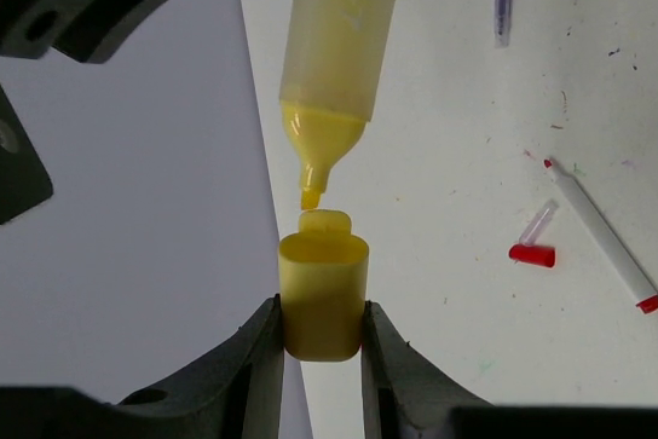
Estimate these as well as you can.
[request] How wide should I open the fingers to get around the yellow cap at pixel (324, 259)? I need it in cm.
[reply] 2.3 cm
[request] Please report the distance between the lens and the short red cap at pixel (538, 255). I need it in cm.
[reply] 32.2 cm
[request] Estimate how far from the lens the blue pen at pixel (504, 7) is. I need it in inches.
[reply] 12.7 in
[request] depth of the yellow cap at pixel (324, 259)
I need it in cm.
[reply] 12.2 cm
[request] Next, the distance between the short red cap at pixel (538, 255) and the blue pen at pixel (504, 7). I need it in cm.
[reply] 17.1 cm
